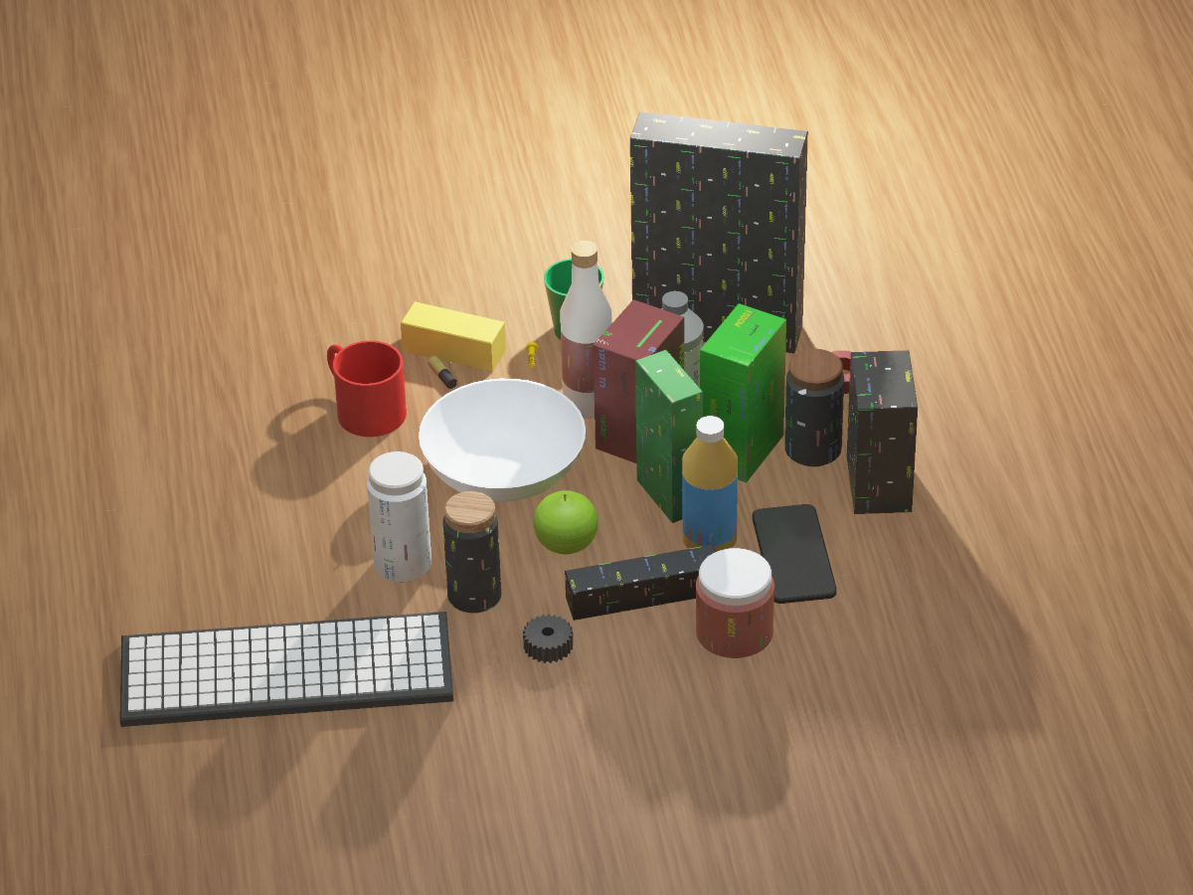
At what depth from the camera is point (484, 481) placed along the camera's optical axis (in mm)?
4001

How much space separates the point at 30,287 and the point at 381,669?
835 mm

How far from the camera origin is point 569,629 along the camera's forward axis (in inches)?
149.23

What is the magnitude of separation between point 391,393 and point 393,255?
0.34 metres

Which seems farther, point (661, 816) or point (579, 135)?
point (579, 135)

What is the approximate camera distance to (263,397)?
4.13 metres

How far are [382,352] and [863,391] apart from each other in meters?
0.59

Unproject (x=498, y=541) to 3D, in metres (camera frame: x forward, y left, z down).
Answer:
(3.801, 0.107, 0.103)

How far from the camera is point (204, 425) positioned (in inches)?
161.06

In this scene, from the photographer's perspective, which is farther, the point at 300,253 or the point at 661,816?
the point at 300,253

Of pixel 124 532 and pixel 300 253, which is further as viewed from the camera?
pixel 300 253

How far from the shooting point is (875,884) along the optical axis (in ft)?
11.60

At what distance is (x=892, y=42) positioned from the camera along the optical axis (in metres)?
4.65

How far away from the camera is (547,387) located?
4038 mm

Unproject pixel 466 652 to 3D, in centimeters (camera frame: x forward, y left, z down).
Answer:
(379.7, 14.2, 22.5)

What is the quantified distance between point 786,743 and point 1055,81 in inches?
49.81

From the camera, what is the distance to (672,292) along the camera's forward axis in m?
4.05
